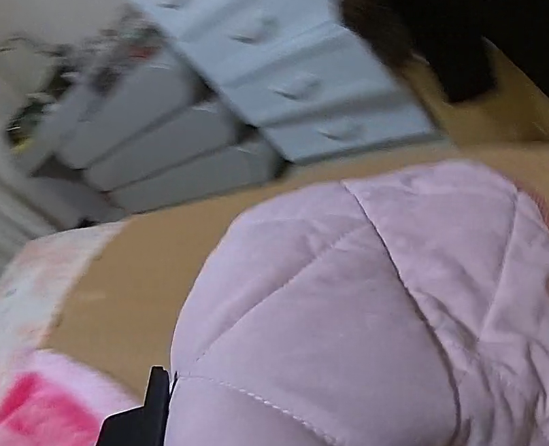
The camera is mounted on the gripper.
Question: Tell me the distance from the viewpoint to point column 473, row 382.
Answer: That's 87 mm.

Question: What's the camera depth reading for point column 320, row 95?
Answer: 1089 mm from the camera.

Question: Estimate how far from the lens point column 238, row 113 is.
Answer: Roughly 1293 mm from the viewpoint.

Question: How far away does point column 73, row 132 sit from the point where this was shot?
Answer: It's about 1766 mm away.

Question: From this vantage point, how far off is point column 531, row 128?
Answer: Maybe 678 mm.

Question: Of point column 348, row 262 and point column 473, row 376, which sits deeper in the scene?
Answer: I think point column 348, row 262.

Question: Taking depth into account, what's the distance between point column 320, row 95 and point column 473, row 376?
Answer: Approximately 1073 mm.

